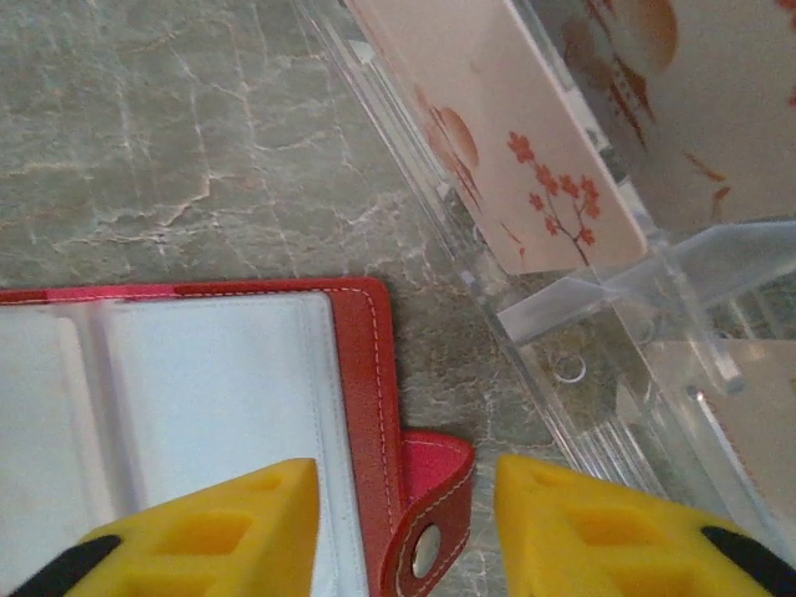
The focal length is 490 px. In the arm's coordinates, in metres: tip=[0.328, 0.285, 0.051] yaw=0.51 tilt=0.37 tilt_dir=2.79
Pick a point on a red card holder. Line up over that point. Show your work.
Red card holder: pixel (413, 475)
Going straight down, the gripper lands at: (435, 411)
Gap right in the picture ≈ -0.005 m
Gap up in the picture ≈ -0.018 m
Picture right, in the arm's axes = (cos(yaw), sin(yaw)) = (cos(0.51), sin(0.51)) = (0.873, 0.488)
Picture up, in the arm's axes = (-sin(yaw), cos(yaw)) = (-0.488, 0.873)
Move = gap right * picture right + gap up * picture up = -0.005 * (0.873, 0.488) + (-0.018) * (-0.488, 0.873) = (0.004, -0.018) m
Goal = tip + move = (0.328, 0.285) + (0.004, -0.018) = (0.332, 0.267) m
Length of the move = sqrt(0.004^2 + (-0.018)^2) = 0.018 m
Lined up already (within 0.02 m)? 0.018 < 0.02, so yes
